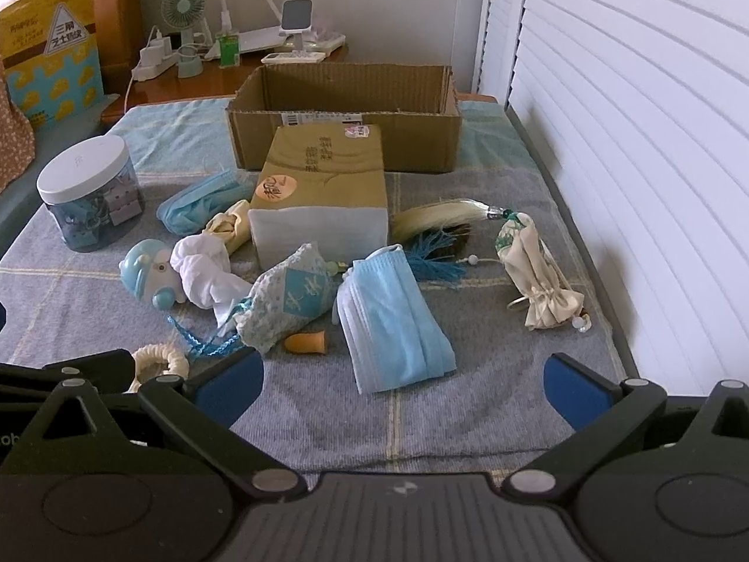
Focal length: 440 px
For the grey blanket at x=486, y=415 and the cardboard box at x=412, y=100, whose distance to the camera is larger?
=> the cardboard box
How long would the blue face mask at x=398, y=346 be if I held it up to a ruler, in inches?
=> 3.4 in
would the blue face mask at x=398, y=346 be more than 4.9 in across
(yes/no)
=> no
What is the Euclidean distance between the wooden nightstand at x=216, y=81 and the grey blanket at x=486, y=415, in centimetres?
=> 84.2 cm
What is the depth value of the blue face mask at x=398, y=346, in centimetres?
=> 24.9 cm
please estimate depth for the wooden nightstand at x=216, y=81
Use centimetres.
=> 79.8 cm
